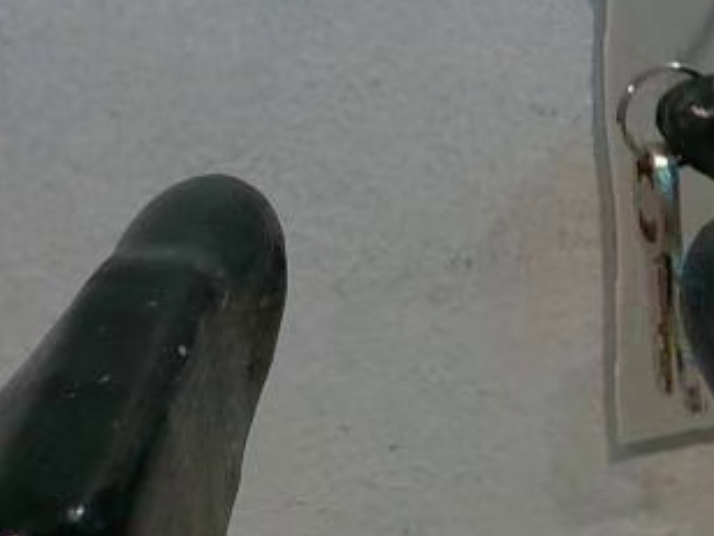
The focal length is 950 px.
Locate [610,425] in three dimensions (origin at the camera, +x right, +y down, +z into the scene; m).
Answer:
(0.079, 0.049, 0.296)

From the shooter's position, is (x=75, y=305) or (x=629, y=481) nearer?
(x=75, y=305)

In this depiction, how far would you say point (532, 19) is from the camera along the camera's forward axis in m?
0.249

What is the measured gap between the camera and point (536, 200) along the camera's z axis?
267mm

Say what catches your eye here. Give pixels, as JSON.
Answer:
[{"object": "keys", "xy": [666, 274]}]

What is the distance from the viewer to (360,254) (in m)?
0.265

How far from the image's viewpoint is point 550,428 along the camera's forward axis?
0.963 ft

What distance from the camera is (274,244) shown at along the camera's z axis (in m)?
0.099

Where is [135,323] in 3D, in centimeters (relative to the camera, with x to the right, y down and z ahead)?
(-1.7, 0.4, 7.4)

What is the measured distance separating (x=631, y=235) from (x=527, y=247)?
0.031 meters

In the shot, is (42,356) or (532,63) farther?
(532,63)

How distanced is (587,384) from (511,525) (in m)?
0.051

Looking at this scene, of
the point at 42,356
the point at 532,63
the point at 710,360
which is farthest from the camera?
the point at 532,63

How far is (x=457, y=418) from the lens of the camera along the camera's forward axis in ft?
0.943

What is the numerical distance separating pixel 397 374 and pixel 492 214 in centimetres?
5.4

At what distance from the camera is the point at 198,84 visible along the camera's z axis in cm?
24.3

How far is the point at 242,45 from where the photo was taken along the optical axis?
24.1 centimetres

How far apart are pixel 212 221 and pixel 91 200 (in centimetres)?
16.6
